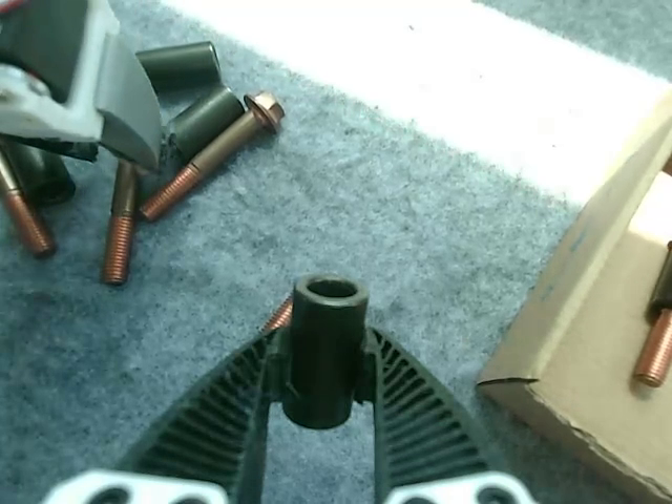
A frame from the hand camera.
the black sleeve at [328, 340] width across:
0.8 inches
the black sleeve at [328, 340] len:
1.6 inches
